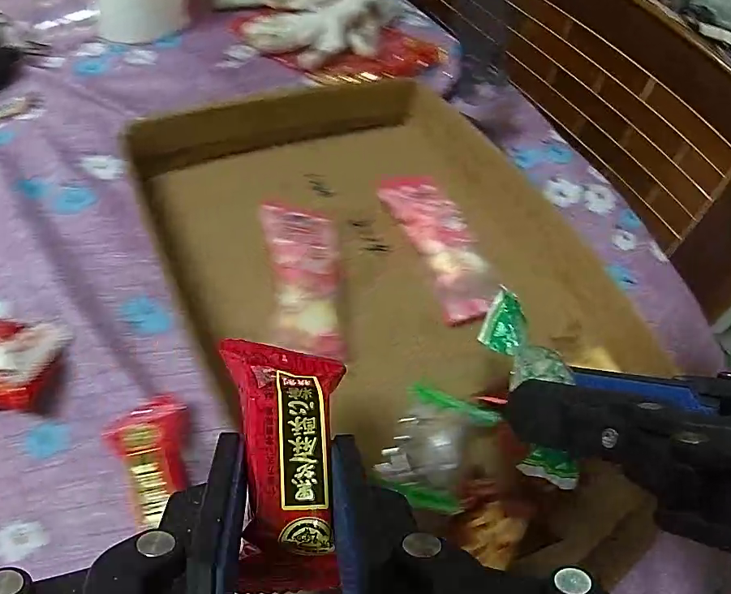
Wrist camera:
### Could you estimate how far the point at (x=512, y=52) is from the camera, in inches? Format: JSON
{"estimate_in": 37.4}

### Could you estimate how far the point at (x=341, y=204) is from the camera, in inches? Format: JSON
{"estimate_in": 11.2}

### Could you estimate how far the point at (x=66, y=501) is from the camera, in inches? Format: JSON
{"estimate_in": 6.3}

